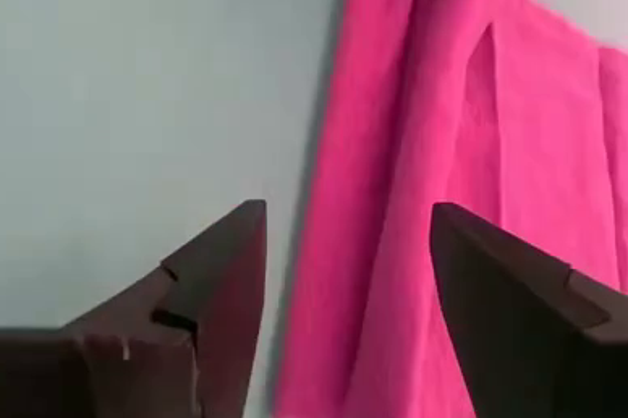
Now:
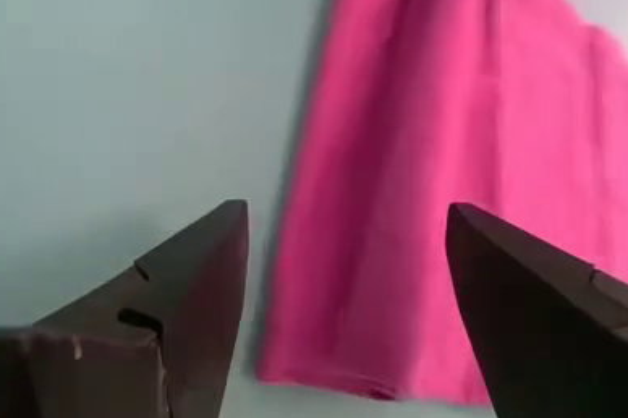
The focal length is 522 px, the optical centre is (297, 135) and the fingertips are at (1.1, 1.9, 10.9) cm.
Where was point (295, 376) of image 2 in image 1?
[305, 415]
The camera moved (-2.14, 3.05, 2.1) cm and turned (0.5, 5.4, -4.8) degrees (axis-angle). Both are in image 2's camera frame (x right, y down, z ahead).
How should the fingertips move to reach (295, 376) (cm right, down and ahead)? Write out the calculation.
Match in image 1: (305, 415)
Lens distortion: small
With the camera's turn undone = (305, 415) rotated by (-0.5, -5.4, 4.8) degrees = (232, 420)
Disparity in x = 232 − 295 = -63 px
Pixels from centre = 232 − 297 = -65 px
Depth = (focal length × move right − pixels from centre × move ahead) ÷ disparity = (522 × (-2.14) − (-65) × 2.1) ÷ (-63) = (-1117.08 − (-136.5)) ÷ (-63) = -980.58 ÷ (-63) = 15.6 cm
Right of the camera = (x − centre x) × depth ÷ focal length = (295 − 297) × 15.6 ÷ 522 = -0.1 cm
Down from the camera = (y − centre y) × depth ÷ focal length = (376 − 135) × 15.6 ÷ 522 = 7.2 cm
Offset = (right, down, depth) − fingertips = (-0.1, 7.2, 15.6) − (1.1, 1.9, 10.9) = (-1.2, 5.3, 4.7) cm
Between the fingers? no
